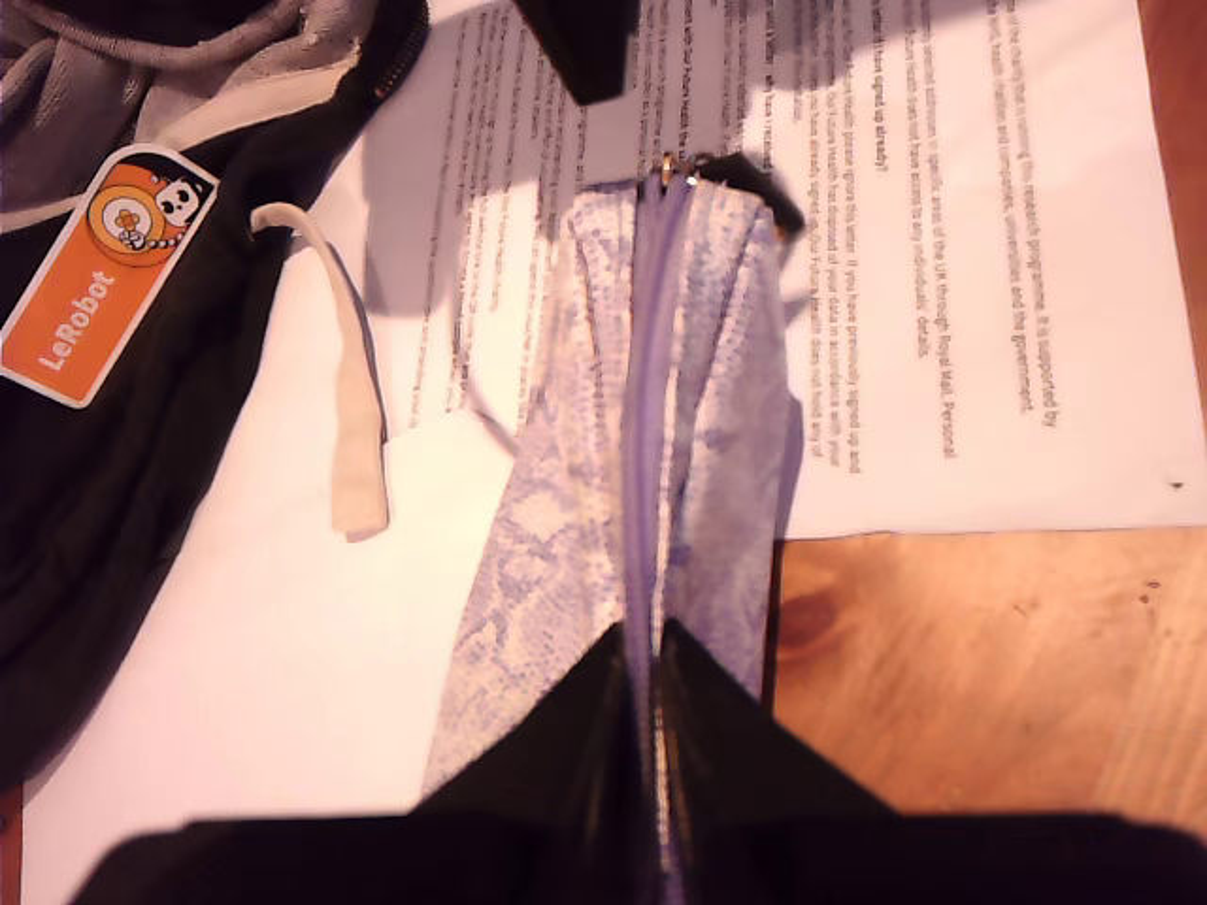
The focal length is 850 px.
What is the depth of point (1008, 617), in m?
0.183
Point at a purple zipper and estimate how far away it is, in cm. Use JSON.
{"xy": [651, 378], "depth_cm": 13.4}
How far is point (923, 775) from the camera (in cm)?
18.1
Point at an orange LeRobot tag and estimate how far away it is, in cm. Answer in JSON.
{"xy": [104, 274], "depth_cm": 31.3}
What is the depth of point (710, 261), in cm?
14.3
